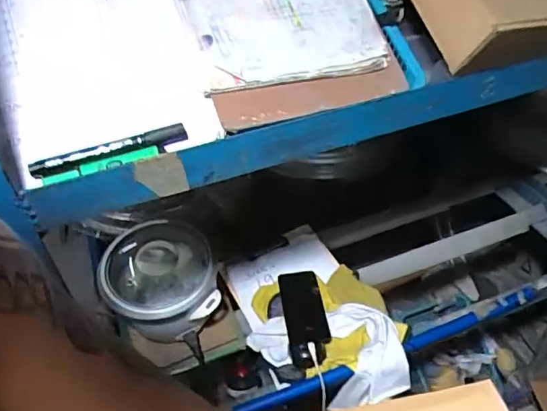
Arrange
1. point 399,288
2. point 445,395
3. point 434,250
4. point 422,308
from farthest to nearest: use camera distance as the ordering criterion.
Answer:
point 399,288, point 422,308, point 434,250, point 445,395

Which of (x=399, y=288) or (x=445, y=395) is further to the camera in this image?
(x=399, y=288)

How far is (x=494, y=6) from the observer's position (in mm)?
698

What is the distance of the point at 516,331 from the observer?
65.04 inches

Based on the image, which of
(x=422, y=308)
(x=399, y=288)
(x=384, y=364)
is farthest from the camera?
(x=399, y=288)

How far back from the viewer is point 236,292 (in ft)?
3.440

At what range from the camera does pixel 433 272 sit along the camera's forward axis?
180.5 centimetres

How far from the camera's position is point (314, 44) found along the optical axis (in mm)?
549

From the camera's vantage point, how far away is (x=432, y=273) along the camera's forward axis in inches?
71.34

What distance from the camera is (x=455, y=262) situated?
181.3 cm

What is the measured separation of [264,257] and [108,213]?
1.352 feet

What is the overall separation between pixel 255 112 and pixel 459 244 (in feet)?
2.717

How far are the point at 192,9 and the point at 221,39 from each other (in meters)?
0.045

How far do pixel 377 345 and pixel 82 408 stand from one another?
690 mm

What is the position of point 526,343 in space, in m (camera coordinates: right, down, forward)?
(0.832, 0.453, 1.653)

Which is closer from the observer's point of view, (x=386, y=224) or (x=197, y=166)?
(x=197, y=166)

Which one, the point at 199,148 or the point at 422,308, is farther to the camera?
the point at 422,308

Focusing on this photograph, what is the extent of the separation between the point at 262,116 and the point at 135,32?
0.554ft

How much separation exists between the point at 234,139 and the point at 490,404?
0.334 metres

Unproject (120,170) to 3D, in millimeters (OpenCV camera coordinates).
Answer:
(-140, -32, 451)

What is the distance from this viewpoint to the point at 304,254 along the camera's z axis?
107.8cm

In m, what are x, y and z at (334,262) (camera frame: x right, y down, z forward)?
(0.131, 0.123, 1.076)

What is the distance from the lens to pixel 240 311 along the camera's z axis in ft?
3.364
